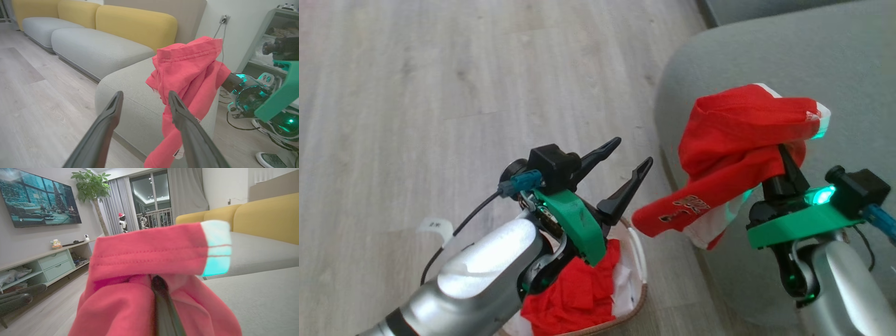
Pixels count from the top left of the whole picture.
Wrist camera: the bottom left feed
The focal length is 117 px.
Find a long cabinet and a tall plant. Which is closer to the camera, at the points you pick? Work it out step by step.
Long cabinet: at (54, 263), depth ~ 152.2 cm
Tall plant: at (91, 184), depth ~ 257.8 cm
Comparison: 152.2 < 257.8
Closer: long cabinet
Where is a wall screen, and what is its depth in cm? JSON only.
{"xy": [40, 201], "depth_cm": 167.0}
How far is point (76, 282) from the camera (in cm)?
173.8
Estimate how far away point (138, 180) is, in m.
3.878
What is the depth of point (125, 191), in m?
3.624
